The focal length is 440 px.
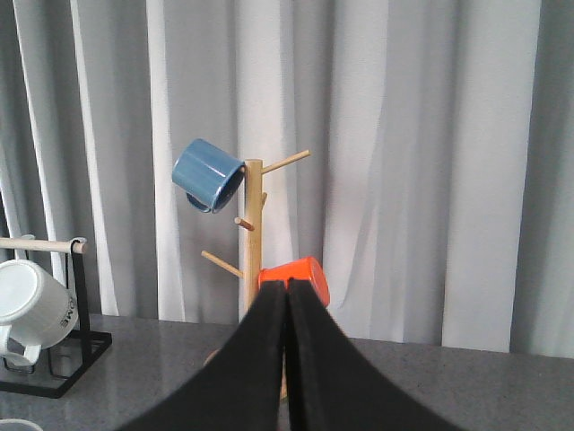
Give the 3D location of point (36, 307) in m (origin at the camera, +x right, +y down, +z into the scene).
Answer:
(-0.285, 0.118, 0.514)

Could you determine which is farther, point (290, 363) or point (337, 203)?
point (337, 203)

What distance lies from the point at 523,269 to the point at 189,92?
21.70 inches

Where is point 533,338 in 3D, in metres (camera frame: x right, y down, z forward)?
(0.370, 0.197, 0.661)

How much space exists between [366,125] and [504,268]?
277 millimetres

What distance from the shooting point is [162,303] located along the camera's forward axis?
0.742 metres

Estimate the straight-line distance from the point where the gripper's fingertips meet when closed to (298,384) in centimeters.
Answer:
4.6

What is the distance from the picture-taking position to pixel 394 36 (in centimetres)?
57.1

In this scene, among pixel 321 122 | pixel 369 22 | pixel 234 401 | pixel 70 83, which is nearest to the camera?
pixel 234 401

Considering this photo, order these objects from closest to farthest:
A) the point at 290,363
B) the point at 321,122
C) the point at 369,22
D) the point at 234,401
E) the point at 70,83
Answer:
1. the point at 234,401
2. the point at 290,363
3. the point at 369,22
4. the point at 321,122
5. the point at 70,83

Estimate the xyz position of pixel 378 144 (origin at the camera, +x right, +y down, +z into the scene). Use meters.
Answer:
(0.129, -0.083, 0.606)

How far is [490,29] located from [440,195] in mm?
223

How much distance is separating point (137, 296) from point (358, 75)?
52.1 cm

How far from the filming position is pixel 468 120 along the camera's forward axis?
23.13 inches

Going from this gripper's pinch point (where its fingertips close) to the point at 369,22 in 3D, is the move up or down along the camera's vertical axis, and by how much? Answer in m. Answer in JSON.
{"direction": "up", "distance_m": 0.266}

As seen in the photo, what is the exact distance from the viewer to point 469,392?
0.573 metres

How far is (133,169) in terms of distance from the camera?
2.375 ft

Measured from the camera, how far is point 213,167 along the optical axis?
1.779 ft

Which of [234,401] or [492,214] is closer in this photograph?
[234,401]

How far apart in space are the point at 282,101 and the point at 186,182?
187 mm

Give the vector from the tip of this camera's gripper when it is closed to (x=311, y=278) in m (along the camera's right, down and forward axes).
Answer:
(0.030, 0.057, 0.416)

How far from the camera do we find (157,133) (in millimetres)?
656

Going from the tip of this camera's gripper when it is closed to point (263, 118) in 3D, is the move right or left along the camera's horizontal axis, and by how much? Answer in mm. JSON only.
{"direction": "left", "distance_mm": 33}

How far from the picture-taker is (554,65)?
0.562m

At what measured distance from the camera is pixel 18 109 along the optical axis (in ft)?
2.339

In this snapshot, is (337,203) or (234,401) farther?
(337,203)
